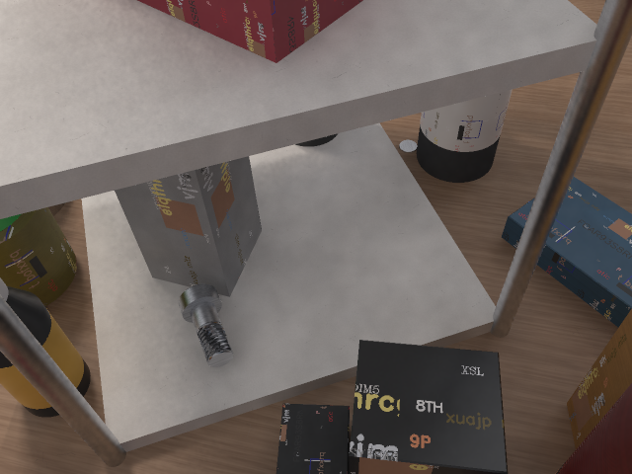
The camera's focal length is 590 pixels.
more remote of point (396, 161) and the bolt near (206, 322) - point (396, 161)
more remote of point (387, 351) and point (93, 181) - point (387, 351)
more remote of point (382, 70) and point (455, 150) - point (455, 150)
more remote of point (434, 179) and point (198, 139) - point (434, 179)
